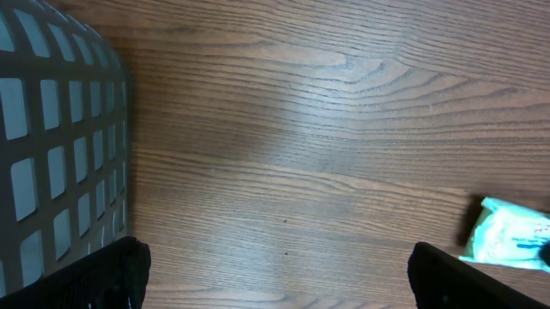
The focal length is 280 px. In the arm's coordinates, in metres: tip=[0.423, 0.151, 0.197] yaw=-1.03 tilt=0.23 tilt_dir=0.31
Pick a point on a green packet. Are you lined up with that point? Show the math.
Green packet: pixel (510, 233)
Where the gripper would land: (264, 143)
Gap right in the picture: about 0.270 m
Gap up in the picture: about -0.096 m
Picture right, in the arm's axes = (cos(yaw), sin(yaw)) = (cos(-1.03), sin(-1.03)) = (0.515, -0.857)
Picture up, in the arm's axes = (-sin(yaw), cos(yaw)) = (0.857, 0.515)
Move = gap right * picture right + gap up * picture up = 0.270 * (0.515, -0.857) + (-0.096) * (0.857, 0.515) = (0.057, -0.281) m
Goal = tip + move = (0.423, 0.151) + (0.057, -0.281) = (0.480, -0.130) m
Distance to move = sqrt(0.057^2 + (-0.281)^2) = 0.287 m
Lined up (within 0.02 m)? 0.287 >= 0.02, so no
